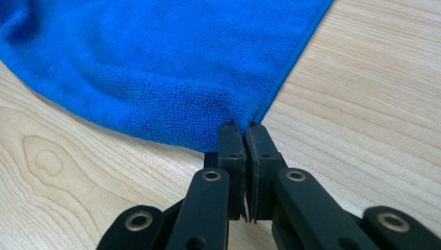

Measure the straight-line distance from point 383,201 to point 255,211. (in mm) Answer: 71mm.
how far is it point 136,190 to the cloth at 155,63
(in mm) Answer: 91mm.
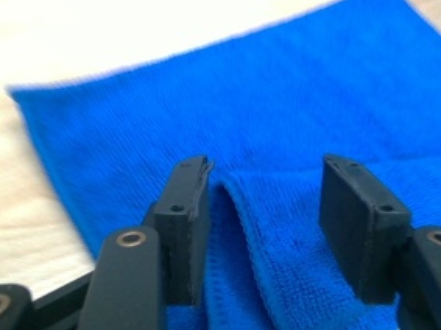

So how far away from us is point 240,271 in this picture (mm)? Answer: 112mm.
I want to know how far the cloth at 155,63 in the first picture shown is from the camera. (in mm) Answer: 165mm.
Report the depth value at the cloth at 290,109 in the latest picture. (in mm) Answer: 185mm.
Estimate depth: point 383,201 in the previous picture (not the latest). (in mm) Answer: 104mm.
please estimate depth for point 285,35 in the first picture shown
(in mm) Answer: 159mm.
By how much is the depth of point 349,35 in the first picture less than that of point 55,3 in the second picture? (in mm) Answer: 44mm.
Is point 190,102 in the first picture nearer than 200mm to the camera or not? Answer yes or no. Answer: Yes.
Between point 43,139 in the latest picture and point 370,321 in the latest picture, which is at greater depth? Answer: Point 43,139 in the latest picture.
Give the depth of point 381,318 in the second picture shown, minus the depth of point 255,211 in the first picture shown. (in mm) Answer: 33mm.
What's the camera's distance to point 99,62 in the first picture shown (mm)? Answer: 170mm.
